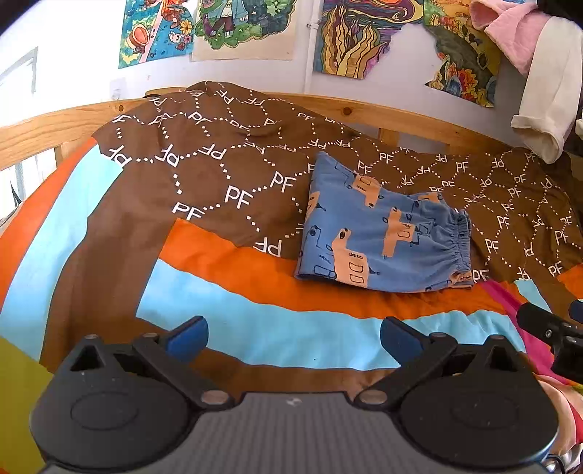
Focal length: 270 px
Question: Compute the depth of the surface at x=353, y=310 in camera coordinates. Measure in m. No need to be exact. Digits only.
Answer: 0.26

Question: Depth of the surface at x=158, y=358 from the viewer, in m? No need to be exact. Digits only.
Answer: 0.08

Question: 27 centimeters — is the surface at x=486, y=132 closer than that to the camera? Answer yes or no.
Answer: No

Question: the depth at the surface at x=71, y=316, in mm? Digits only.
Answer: 120

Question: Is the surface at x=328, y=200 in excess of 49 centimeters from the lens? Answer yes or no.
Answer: No

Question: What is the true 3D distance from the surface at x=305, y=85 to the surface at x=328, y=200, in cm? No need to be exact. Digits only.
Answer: 43

